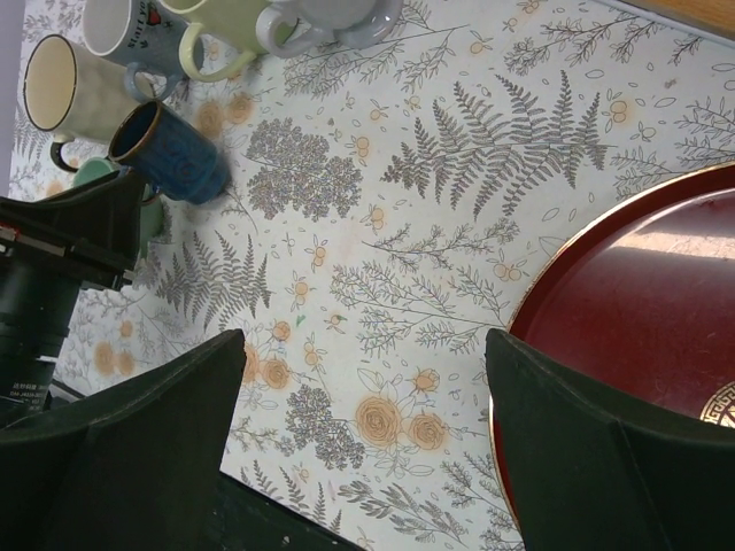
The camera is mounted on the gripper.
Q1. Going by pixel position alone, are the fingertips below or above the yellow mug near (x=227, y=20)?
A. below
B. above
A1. A.

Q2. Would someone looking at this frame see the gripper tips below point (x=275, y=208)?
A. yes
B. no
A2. A.

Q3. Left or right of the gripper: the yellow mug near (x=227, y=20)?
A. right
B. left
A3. B.

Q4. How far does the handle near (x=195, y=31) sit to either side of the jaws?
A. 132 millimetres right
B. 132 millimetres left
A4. B.

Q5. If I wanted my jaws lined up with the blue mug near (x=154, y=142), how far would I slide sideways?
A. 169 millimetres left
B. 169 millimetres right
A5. A.

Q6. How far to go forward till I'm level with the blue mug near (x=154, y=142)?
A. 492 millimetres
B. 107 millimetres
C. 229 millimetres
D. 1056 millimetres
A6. C.

